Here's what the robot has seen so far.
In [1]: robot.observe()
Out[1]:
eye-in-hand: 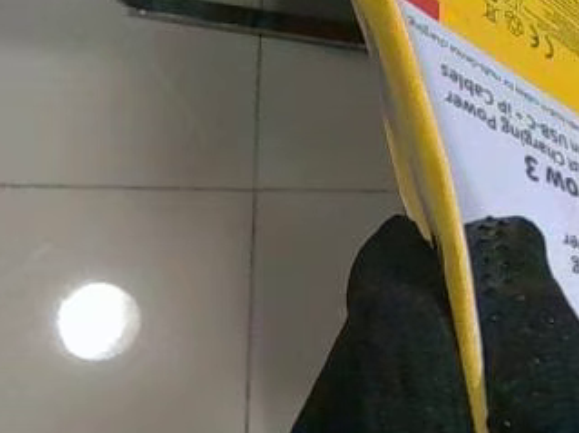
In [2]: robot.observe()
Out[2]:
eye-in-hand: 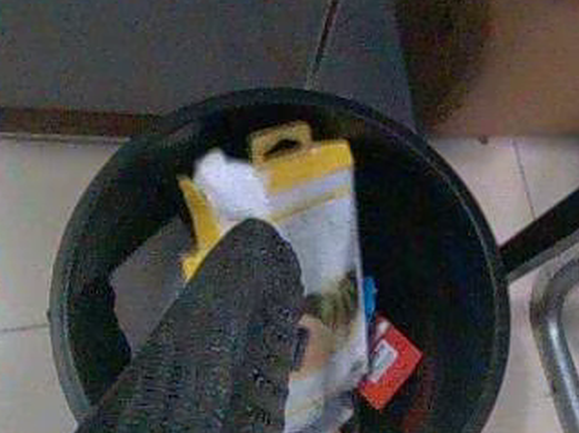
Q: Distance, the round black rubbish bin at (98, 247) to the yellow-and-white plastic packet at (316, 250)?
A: about 0.139 metres
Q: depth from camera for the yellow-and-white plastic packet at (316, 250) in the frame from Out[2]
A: about 0.500 metres
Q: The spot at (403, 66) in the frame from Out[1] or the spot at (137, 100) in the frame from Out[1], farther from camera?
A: the spot at (137, 100) in the frame from Out[1]
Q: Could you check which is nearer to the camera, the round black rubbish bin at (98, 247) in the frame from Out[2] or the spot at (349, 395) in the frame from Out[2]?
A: the round black rubbish bin at (98, 247) in the frame from Out[2]
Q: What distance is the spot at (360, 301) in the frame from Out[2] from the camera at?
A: about 0.536 metres
